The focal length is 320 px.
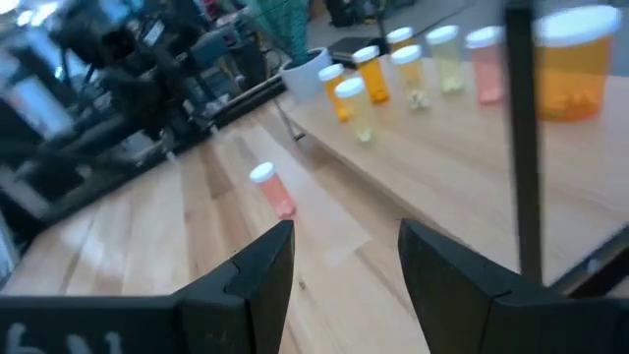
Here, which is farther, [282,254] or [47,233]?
[47,233]

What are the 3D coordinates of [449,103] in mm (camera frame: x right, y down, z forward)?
(137, -78, 327)

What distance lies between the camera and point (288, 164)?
46.8 cm

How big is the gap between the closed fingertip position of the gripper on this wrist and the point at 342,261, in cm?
18.4

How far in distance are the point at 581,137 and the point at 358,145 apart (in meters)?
0.185

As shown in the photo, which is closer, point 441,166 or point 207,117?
point 441,166

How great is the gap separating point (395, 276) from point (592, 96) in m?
0.190

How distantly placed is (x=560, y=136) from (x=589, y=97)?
0.099ft

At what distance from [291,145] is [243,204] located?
0.138 meters

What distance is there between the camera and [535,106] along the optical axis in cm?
9.6

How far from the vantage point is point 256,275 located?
6.6 centimetres

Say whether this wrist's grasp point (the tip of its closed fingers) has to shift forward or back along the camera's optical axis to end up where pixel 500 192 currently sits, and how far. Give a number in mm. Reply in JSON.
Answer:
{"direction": "forward", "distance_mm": 104}

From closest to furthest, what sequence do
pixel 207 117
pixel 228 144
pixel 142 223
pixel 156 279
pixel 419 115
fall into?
pixel 419 115 < pixel 156 279 < pixel 142 223 < pixel 228 144 < pixel 207 117

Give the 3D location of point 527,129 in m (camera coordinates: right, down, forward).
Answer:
(0.067, -0.016, 0.101)

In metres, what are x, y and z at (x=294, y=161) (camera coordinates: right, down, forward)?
(-0.035, -0.026, 0.468)

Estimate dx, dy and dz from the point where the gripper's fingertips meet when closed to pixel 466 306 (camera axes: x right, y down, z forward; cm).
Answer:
(2.1, 0.8, -4.3)

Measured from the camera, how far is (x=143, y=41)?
1.699ft

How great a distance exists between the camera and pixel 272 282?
0.238 feet

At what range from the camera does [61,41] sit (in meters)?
0.491

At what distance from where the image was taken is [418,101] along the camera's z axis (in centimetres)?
33.4

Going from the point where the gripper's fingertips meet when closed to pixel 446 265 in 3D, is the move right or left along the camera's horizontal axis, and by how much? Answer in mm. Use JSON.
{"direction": "right", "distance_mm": 19}

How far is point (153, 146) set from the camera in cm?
75.6

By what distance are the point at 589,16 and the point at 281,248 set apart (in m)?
0.255

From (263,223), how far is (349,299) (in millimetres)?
159

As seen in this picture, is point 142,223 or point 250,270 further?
point 142,223

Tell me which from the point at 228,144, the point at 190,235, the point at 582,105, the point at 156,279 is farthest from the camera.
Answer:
the point at 228,144

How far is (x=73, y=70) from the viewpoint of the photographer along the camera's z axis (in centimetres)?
51.4
